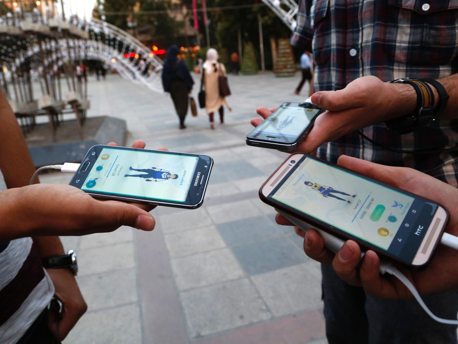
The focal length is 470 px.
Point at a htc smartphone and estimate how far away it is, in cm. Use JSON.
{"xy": [356, 207], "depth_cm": 39.4}
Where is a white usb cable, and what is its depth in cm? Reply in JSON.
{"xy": [57, 167], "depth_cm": 42.6}
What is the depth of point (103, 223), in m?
0.365
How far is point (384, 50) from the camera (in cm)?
49.2
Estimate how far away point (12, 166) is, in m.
0.458
